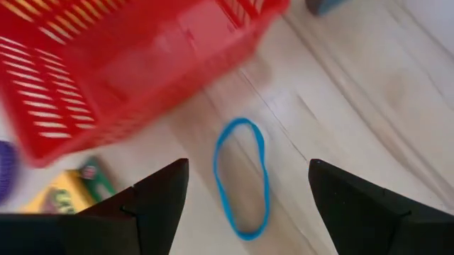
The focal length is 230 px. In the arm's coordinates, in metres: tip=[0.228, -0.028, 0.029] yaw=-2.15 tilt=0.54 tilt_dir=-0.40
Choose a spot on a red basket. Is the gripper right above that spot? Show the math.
Red basket: at (106, 59)
Where the gripper would land: (250, 167)
Gap right in the picture ≈ -0.107 m
Gap up in the picture ≈ 0.082 m
Picture right, in the arm's axes = (cos(yaw), sin(yaw)) = (cos(-2.15), sin(-2.15)) = (-0.547, -0.837)
Picture up, in the arm's axes = (-sin(yaw), cos(yaw)) = (0.837, -0.547)
Move = gap right × picture right + gap up × picture up = -0.107 × (-0.547, -0.837) + 0.082 × (0.837, -0.547) = (0.127, 0.045) m
New position = tip + move = (0.228, -0.028) + (0.127, 0.045) = (0.355, 0.017) m
Length of the move = √(0.127² + 0.045²) = 0.135 m
Lined up (within 0.02 m)? 0.135 ≥ 0.02, so no
